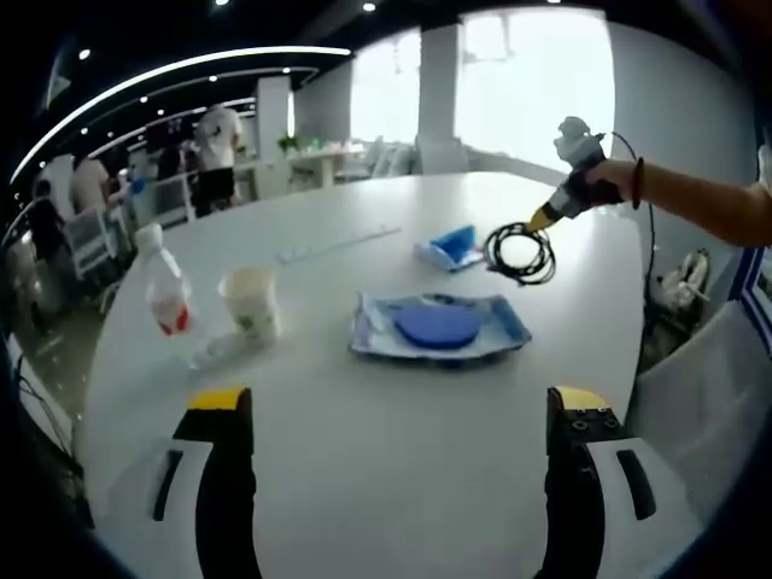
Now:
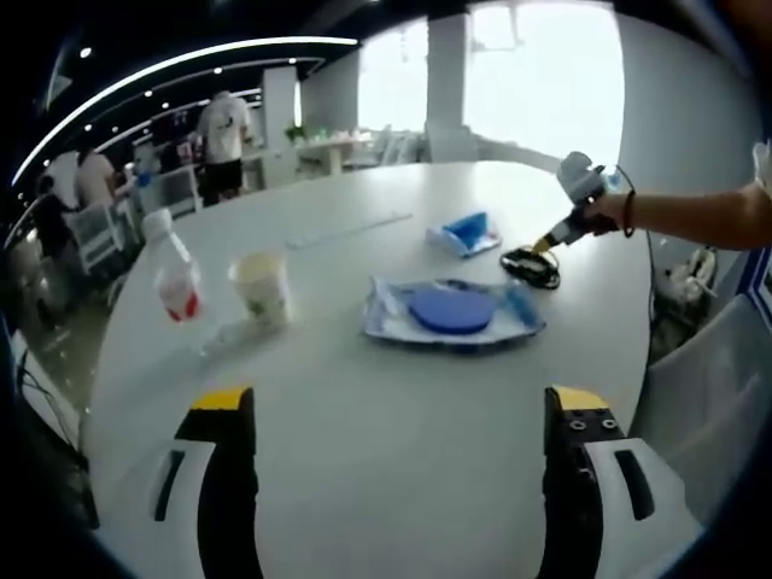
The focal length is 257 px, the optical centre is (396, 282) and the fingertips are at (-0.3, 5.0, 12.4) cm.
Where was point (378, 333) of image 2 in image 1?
[364, 349]
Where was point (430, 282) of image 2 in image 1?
[417, 297]
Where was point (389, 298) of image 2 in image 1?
[375, 314]
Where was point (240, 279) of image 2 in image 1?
[230, 294]
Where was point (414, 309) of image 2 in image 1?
[400, 324]
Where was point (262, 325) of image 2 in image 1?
[250, 338]
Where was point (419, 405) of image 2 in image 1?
[404, 419]
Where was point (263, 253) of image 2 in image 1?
[253, 269]
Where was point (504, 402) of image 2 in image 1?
[490, 415]
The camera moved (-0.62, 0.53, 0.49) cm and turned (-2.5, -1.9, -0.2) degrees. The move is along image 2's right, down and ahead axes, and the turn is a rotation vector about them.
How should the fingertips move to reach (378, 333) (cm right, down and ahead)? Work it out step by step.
Match in image 1: (364, 349)
Lens distortion: small
Without the rotation = (364, 349) rotated by (2.5, 1.9, 0.2) degrees = (373, 337)
Parallax in x = 373 − 378 = -5 px, too small to triangulate
Depth by eye ≈ 26.5 cm
Right of the camera = (x − centre x) × depth ÷ focal length = (378 − 396) × 26.5 ÷ 257 = -1.9 cm
Down from the camera = (y − centre y) × depth ÷ focal length = (333 − 282) × 26.5 ÷ 257 = 5.3 cm
Offset = (right, down, depth) − fingertips = (-1.9, 5.3, 26.5) − (-0.3, 5.0, 12.4) = (-1.6, 0.3, 14.1) cm
Between the fingers? no
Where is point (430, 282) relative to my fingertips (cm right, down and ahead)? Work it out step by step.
Match in image 1: (417, 297)
Lens distortion: small
Without the rotation = (417, 297) rotated by (2.5, 1.9, 0.2) degrees = (426, 286)
Parallax in x = 426 − 430 = -4 px, too small to triangulate
Depth by eye ≈ 35.2 cm
Right of the camera = (x − centre x) × depth ÷ focal length = (430 − 396) × 35.2 ÷ 257 = 4.7 cm
Down from the camera = (y − centre y) × depth ÷ focal length = (282 − 282) × 35.2 ÷ 257 = 0.0 cm
Offset = (right, down, depth) − fingertips = (4.7, 0.0, 35.2) − (-0.3, 5.0, 12.4) = (5.0, -5.0, 22.8) cm
Between the fingers? no
